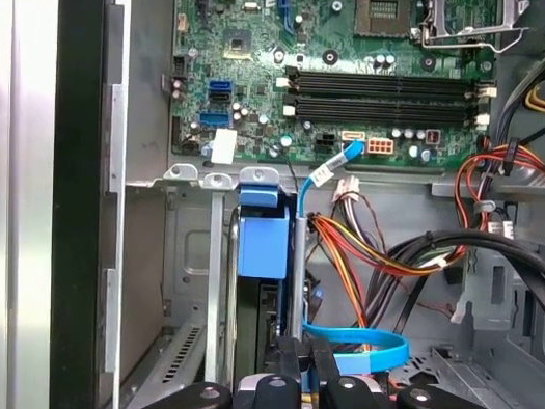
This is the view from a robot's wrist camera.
Input: the spot at <185, 394> or the spot at <159, 297> nearer to camera
Output: The spot at <185, 394>.
Input: Along the viewing direction, how far away is the spot at <170, 181>?
Output: Roughly 0.185 metres.
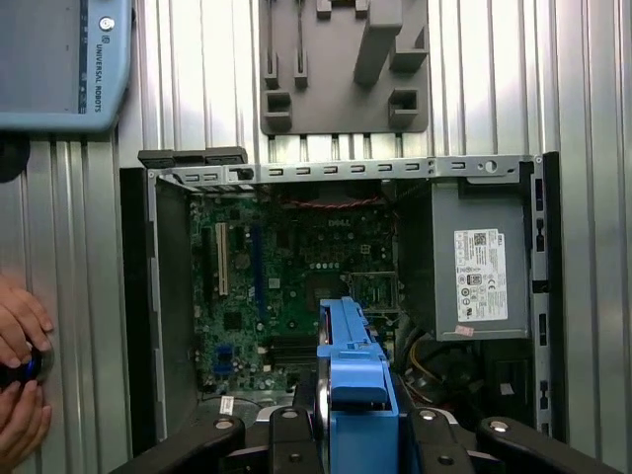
Input: the spot at <476, 334> or the spot at <303, 234> nearer to camera
Output: The spot at <476, 334>.
Input: Along the viewing direction, how far away is the spot at <223, 25>?
Output: Roughly 0.490 metres.
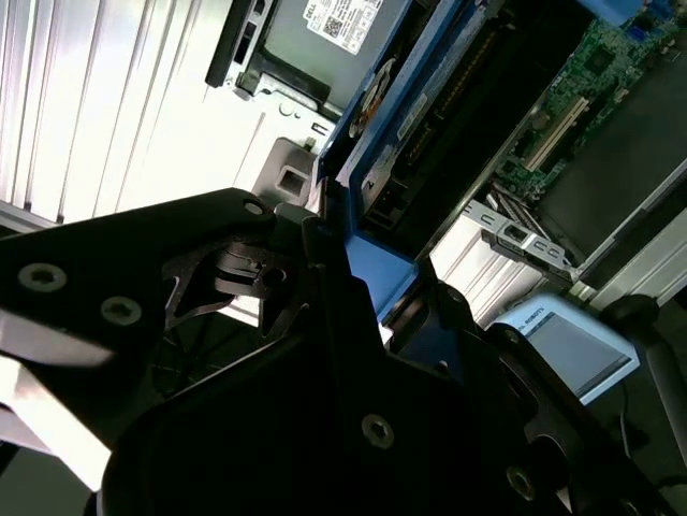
Input: the spot at <180, 239> or the spot at <30, 305> nearer to camera
Output: The spot at <30, 305>.
Input: Along the viewing direction, how far away is the spot at <636, 221>?
Output: Roughly 0.337 metres.
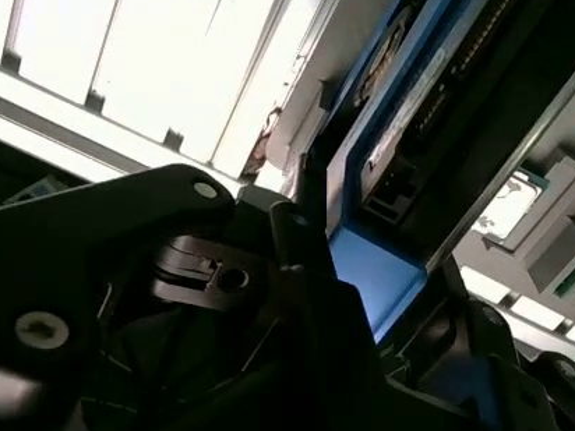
Input: the spot at <519, 91> or the spot at <239, 410> nearer to camera
Output: The spot at <239, 410>.
Input: Along the viewing direction, how far away is the spot at <48, 276>?
Output: Roughly 0.076 metres.
